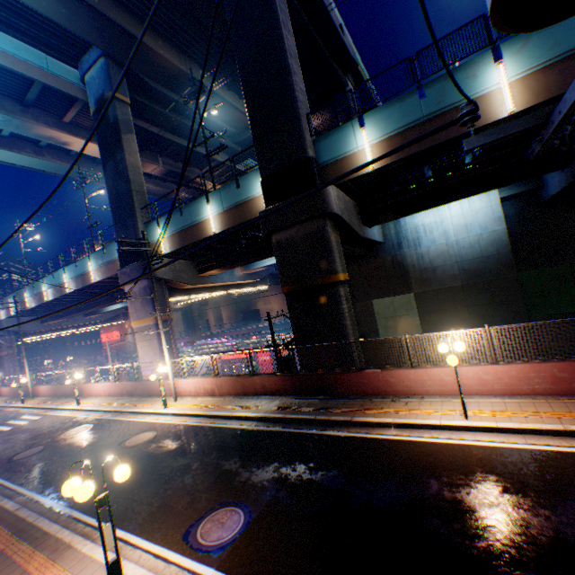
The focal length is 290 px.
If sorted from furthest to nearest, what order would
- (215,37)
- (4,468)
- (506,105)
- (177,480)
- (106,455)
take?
(215,37)
(4,468)
(106,455)
(506,105)
(177,480)

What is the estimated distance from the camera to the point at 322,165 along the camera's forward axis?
555 inches

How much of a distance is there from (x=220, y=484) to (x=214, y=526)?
4.99 ft

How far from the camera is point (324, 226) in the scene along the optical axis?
13594 mm

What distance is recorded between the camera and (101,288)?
99.2 ft

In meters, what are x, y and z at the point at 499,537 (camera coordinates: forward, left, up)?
(4.88, -3.59, -4.25)

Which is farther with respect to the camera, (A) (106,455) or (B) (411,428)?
(A) (106,455)

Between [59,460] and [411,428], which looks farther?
[59,460]

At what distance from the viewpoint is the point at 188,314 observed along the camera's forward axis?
63.7m

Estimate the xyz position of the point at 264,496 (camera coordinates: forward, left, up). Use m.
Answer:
(7.15, 0.57, -5.20)

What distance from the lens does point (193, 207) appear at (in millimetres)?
18719

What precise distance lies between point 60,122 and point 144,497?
105 feet

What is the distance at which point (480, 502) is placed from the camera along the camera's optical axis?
566cm

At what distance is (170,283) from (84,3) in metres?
17.7

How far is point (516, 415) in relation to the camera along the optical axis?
26.2 feet

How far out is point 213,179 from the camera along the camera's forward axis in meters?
18.5

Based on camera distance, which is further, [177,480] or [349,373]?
[349,373]

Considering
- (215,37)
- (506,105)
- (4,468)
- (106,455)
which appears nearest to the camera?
(506,105)

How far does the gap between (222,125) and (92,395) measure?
28.5 metres

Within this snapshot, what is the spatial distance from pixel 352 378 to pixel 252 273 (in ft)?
65.9

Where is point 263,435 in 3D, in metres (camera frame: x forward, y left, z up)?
(10.45, 0.87, -5.37)

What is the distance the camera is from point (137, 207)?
21.1 metres

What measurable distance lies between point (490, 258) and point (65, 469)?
24244 millimetres
